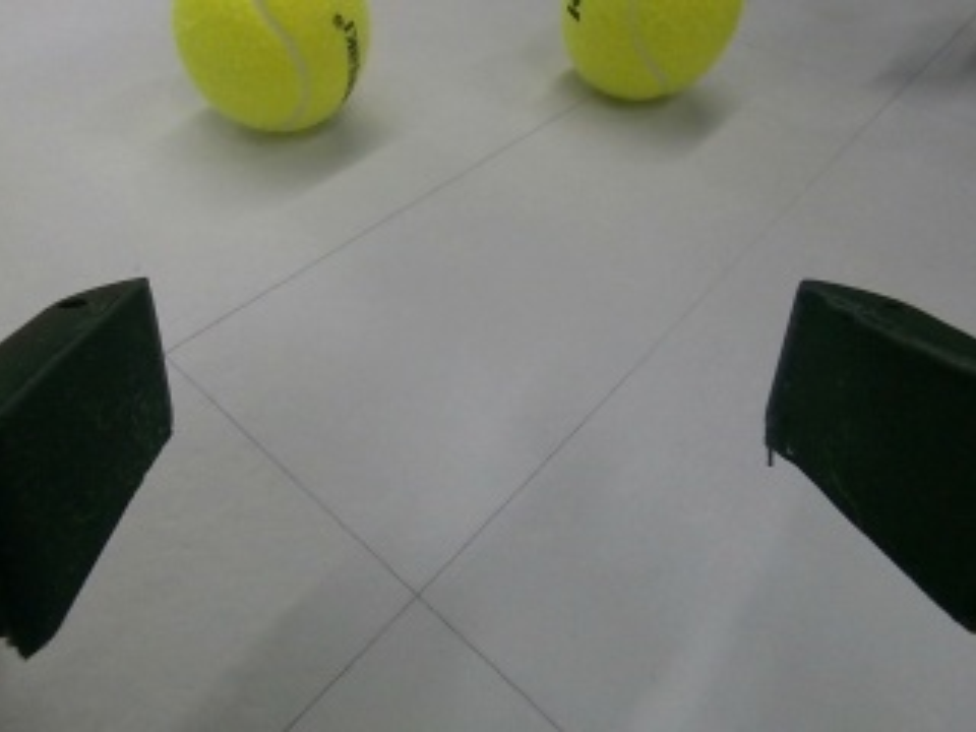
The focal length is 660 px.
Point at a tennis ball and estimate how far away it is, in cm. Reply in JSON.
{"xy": [272, 53], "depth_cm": 20.5}
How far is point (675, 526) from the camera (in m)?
0.15
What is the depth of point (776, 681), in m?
0.13
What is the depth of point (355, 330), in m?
0.18
